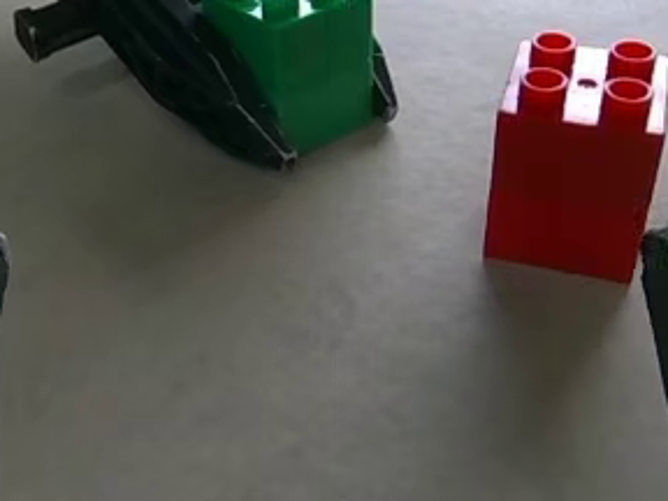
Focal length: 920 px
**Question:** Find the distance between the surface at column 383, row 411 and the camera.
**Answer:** About 6.7 inches

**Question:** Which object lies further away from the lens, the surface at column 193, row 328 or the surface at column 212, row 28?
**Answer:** The surface at column 212, row 28

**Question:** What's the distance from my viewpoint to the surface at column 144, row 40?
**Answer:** About 9.1 inches

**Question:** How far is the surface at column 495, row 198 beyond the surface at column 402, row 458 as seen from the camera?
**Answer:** About 1.2 inches

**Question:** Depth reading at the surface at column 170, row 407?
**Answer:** About 6.7 inches

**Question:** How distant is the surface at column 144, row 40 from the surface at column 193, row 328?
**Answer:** About 3.4 inches

